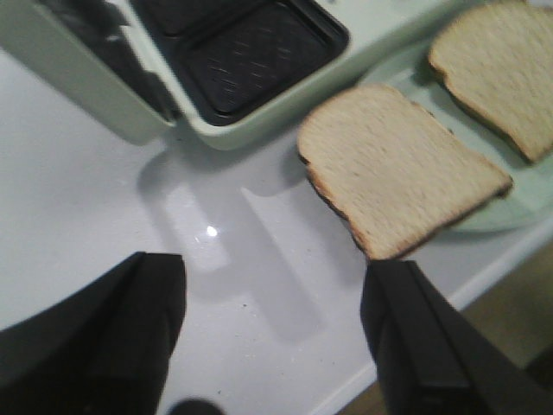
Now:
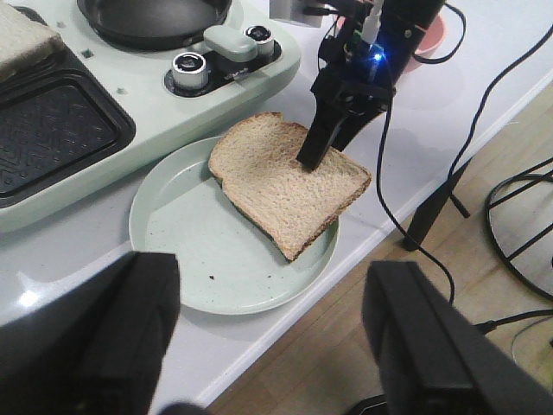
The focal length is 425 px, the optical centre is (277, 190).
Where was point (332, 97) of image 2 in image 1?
out of view
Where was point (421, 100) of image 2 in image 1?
out of view
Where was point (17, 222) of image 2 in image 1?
[243, 140]
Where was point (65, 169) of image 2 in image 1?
[282, 84]
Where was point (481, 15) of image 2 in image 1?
out of view
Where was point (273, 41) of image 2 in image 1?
out of view
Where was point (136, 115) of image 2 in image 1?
[348, 22]
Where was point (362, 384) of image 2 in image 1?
out of view
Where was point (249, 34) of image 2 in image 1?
out of view
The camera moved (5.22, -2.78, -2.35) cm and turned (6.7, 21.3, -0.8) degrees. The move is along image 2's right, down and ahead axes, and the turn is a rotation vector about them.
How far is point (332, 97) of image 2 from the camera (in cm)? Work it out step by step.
Match in image 1: out of view, so can't triangulate
Estimated depth ≈ 31.2 cm
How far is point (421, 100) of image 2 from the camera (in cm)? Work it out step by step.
Match in image 1: out of view, so can't triangulate
Estimated depth ≈ 51.9 cm
